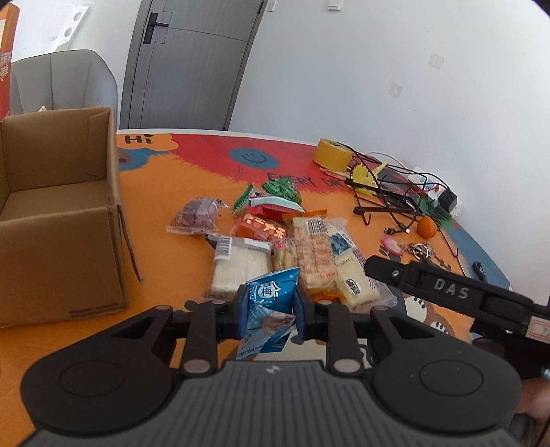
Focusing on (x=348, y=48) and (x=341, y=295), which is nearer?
(x=341, y=295)

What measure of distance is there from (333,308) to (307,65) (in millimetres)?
1306

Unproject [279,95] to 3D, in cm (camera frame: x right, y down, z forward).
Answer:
(4.3, -76.0, 130.2)

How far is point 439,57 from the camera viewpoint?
0.539 meters

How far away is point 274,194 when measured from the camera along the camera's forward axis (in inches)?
12.44

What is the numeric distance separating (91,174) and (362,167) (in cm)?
45.0

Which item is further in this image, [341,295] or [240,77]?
[240,77]

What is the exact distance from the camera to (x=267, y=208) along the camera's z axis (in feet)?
0.882

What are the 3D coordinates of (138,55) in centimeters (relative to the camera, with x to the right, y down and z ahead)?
(-86.7, -113.5, 119.8)

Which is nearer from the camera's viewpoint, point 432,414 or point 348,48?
point 432,414

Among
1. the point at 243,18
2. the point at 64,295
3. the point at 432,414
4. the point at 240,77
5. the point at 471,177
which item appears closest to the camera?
the point at 432,414

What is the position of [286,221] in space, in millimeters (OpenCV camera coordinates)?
(16, -9, 272)

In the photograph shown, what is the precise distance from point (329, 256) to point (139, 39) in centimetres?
177.7

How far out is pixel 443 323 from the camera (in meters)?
0.253

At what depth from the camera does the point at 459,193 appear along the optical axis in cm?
58.8

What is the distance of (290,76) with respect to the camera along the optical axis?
3.931 ft

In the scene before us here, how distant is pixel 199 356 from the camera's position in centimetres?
6.4

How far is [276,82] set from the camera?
1312 mm

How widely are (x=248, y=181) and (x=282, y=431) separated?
0.351m

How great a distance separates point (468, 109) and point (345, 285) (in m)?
0.702

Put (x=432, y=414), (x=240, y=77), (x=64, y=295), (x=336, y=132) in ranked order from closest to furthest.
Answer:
(x=432, y=414) < (x=64, y=295) < (x=336, y=132) < (x=240, y=77)

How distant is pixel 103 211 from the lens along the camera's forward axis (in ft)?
0.350

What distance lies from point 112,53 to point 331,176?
1.644 metres
